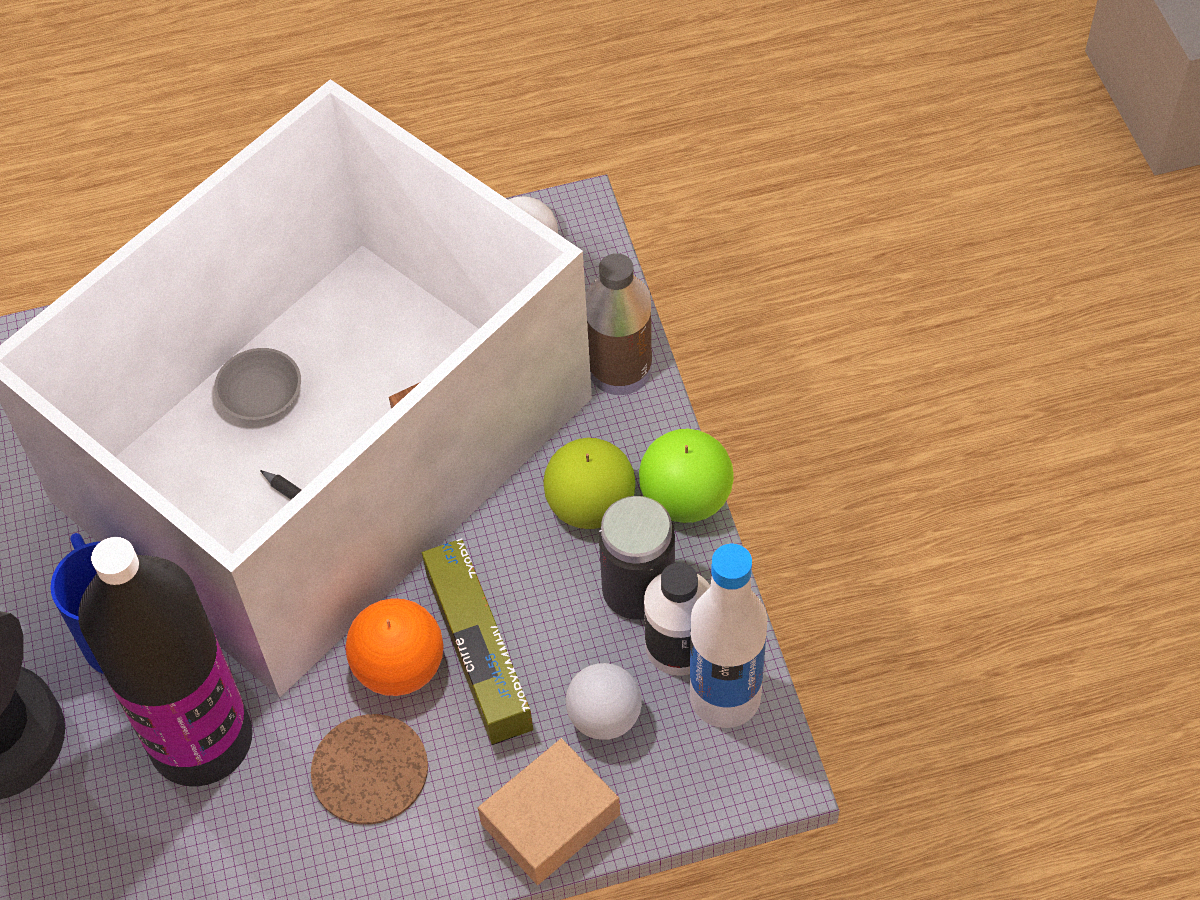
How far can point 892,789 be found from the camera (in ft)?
7.701

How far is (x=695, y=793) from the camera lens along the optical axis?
1.646m

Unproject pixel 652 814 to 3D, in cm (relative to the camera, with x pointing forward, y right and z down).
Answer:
(163.8, 4.3, 29.7)

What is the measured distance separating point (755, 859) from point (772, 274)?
0.842 meters

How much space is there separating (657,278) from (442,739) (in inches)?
47.18

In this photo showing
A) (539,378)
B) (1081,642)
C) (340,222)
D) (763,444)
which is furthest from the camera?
(763,444)

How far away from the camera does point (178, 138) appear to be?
2922 mm

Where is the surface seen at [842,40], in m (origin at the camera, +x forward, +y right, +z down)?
(2.984, 0.360, -0.608)

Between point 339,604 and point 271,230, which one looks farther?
point 271,230

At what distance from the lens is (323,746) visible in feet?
5.494

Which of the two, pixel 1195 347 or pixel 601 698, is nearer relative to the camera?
pixel 601 698

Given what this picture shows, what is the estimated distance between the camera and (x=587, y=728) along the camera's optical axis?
5.375ft

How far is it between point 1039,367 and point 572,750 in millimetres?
1245

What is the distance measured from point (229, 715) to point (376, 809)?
5.65 inches

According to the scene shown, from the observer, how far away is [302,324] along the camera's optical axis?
6.267 feet

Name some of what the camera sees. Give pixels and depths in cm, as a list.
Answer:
- bottle (164, 664): 148.4 cm

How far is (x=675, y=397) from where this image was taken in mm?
1856

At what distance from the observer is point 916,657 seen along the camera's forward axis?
2438 mm
